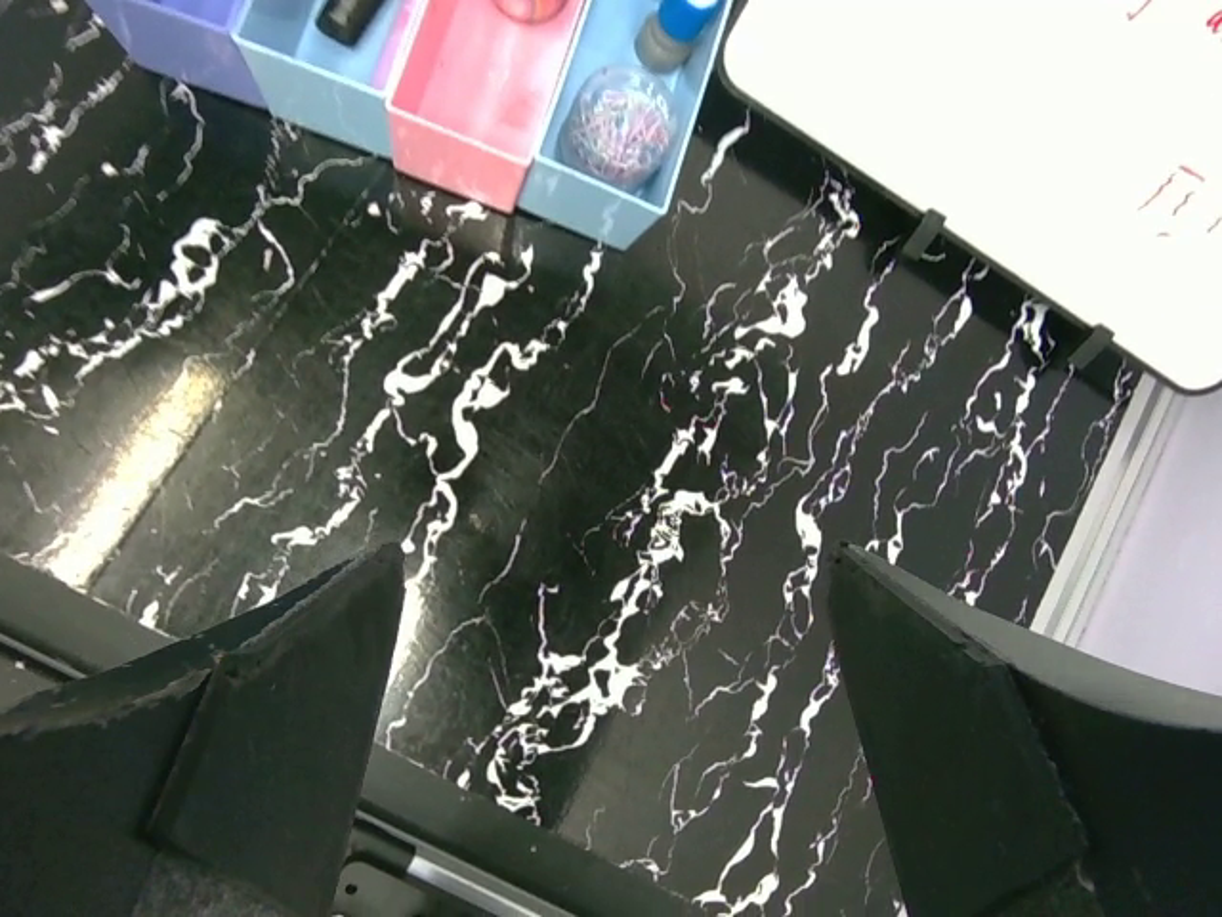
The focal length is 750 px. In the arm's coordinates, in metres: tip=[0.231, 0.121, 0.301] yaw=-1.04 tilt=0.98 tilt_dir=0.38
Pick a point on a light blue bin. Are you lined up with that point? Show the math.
Light blue bin: at (562, 195)
Spot straight below the gripper: (508, 546)
Offset right in the picture ~ 0.024 m
Offset up in the picture ~ 0.190 m
Picture right, in the arm's axes = (cos(yaw), sin(yaw)) = (cos(-1.04), sin(-1.04)) = (0.506, -0.862)
Picture up, in the arm's axes = (-sin(yaw), cos(yaw)) = (0.862, 0.506)
Move = offset right * picture right + offset up * picture up = 0.024 * (0.506, -0.862) + 0.190 * (0.862, 0.506) = (0.176, 0.075) m
Goal = tip + move = (0.231, 0.121) + (0.176, 0.075) = (0.407, 0.196) m
Distance to move = sqrt(0.176**2 + 0.075**2) = 0.191 m
Lined up (within 0.02 m)? 0.191 >= 0.02, so no
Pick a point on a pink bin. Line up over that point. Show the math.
Pink bin: at (478, 85)
Spot straight below the gripper: (508, 546)
Offset right in the picture ~ -0.020 m
Offset up in the picture ~ 0.272 m
Picture right, in the arm's axes = (cos(yaw), sin(yaw)) = (cos(-1.04), sin(-1.04)) = (0.506, -0.862)
Picture up, in the arm's axes = (-sin(yaw), cos(yaw)) = (0.862, 0.506)
Move = offset right * picture right + offset up * picture up = -0.020 * (0.506, -0.862) + 0.272 * (0.862, 0.506) = (0.224, 0.155) m
Goal = tip + move = (0.231, 0.121) + (0.224, 0.155) = (0.455, 0.276) m
Distance to move = sqrt(0.224**2 + 0.155**2) = 0.272 m
Lined up already (within 0.02 m)? 0.272 >= 0.02, so no
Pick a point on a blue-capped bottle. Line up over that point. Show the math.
Blue-capped bottle: at (669, 37)
Spot straight below the gripper: (508, 546)
Offset right in the picture ~ 0.089 m
Offset up in the picture ~ 0.297 m
Picture right, in the arm's axes = (cos(yaw), sin(yaw)) = (cos(-1.04), sin(-1.04)) = (0.506, -0.862)
Picture up, in the arm's axes = (-sin(yaw), cos(yaw)) = (0.862, 0.506)
Move = offset right * picture right + offset up * picture up = 0.089 * (0.506, -0.862) + 0.297 * (0.862, 0.506) = (0.301, 0.074) m
Goal = tip + move = (0.231, 0.121) + (0.301, 0.074) = (0.532, 0.195) m
Distance to move = sqrt(0.301**2 + 0.074**2) = 0.310 m
Lined up already (within 0.02 m)? 0.310 >= 0.02, so no
